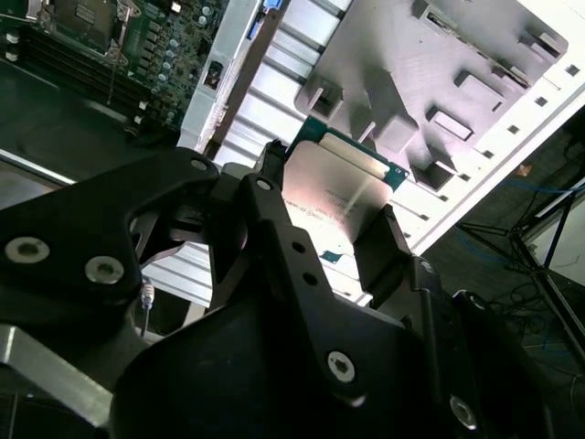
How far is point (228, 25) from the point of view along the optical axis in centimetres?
23.2

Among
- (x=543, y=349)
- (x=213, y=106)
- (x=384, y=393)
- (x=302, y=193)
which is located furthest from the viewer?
(x=543, y=349)

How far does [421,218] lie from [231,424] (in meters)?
0.514

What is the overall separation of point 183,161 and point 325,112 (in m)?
0.317

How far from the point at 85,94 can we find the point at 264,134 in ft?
0.705

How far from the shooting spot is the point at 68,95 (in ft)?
1.354

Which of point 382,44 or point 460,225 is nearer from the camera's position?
point 382,44

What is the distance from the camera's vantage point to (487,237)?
5.045ft

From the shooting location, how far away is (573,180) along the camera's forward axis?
1.374 meters

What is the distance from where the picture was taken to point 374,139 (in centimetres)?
30.3

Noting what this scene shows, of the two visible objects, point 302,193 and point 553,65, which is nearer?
point 302,193

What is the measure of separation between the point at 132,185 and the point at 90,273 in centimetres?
3.1

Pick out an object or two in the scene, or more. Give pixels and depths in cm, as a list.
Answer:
- cpu (331, 195): 15.1 cm

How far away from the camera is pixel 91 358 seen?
2.36 inches

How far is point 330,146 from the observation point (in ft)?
0.493

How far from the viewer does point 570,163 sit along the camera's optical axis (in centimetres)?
133.2

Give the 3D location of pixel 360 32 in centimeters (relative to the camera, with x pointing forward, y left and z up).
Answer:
(37.6, -7.2, 19.4)

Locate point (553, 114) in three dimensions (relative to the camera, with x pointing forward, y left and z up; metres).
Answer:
(0.420, -0.308, 0.121)
